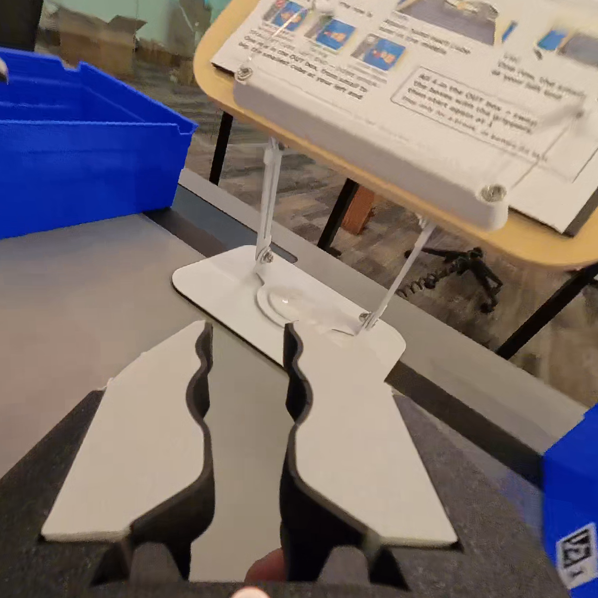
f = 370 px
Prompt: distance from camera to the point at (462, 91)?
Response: 29.4 cm

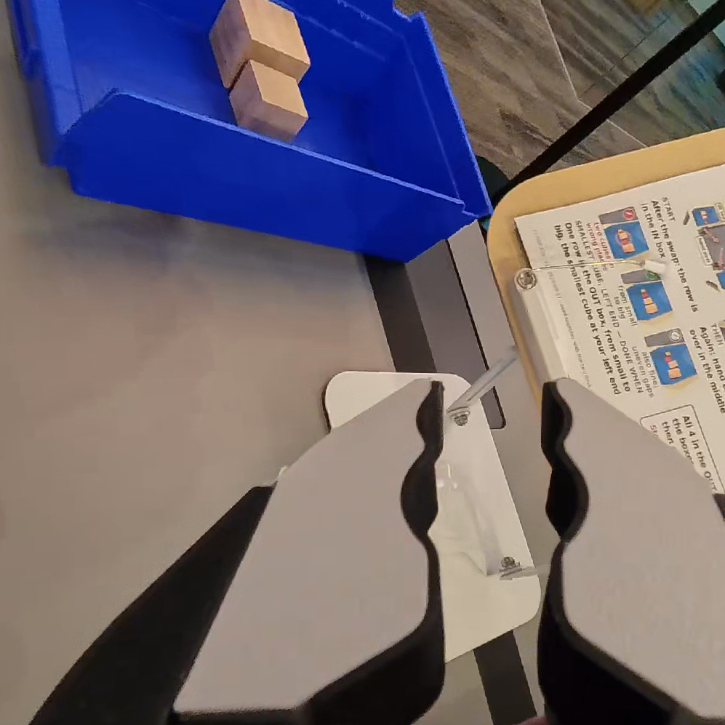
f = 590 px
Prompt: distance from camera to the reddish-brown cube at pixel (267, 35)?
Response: 51.1 cm

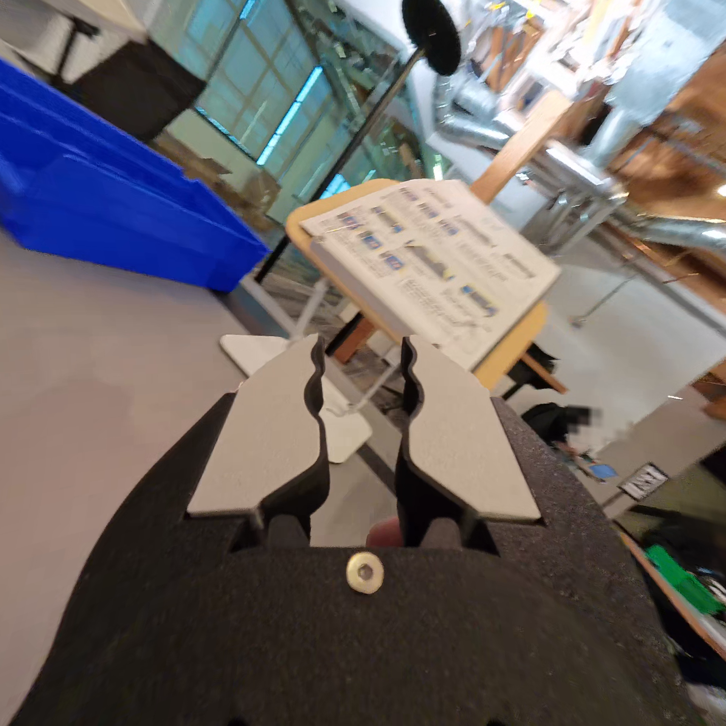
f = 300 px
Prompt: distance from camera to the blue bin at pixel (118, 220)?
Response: 31.3 cm

